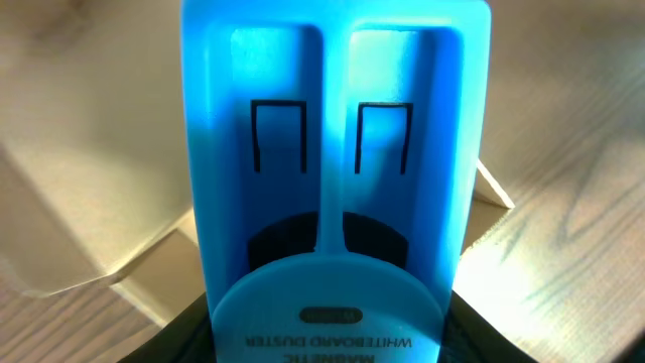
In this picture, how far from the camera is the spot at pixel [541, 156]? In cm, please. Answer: 30.9 centimeters from the camera.
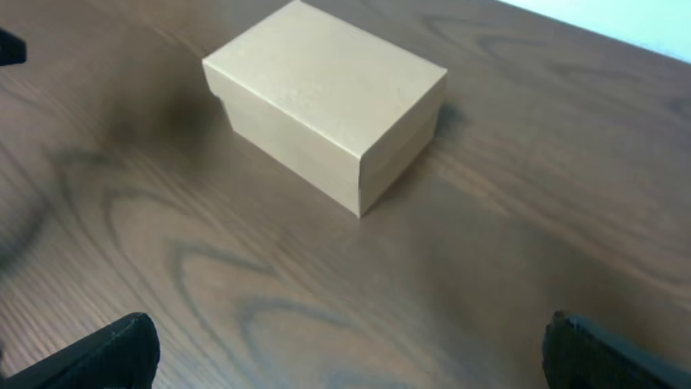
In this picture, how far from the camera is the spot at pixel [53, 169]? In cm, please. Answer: 44.8 centimeters from the camera.
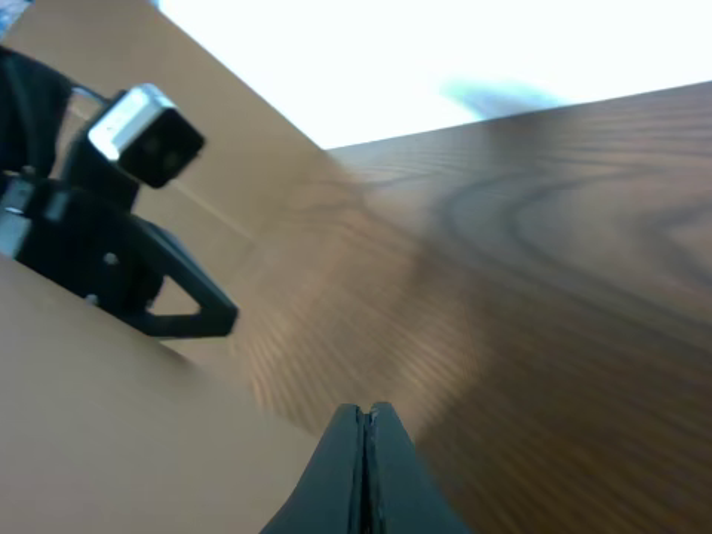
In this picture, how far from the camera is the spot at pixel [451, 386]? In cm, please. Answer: 28.7 centimeters from the camera.
